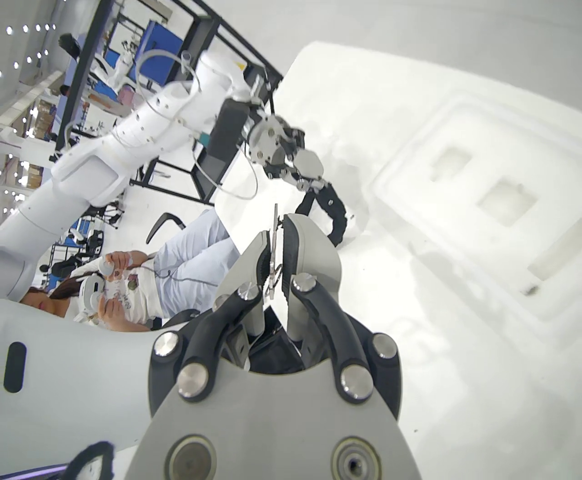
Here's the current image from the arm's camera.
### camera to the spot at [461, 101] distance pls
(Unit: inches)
12.5 inches.

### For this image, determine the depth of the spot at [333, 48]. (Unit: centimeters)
54.3 centimeters.

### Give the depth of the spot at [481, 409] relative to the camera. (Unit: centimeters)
26.2 centimeters.

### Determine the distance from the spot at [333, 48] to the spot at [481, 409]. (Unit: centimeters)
78.7 centimeters.

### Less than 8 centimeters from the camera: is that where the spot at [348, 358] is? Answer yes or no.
Yes.

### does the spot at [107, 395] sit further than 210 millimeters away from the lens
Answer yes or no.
Yes.

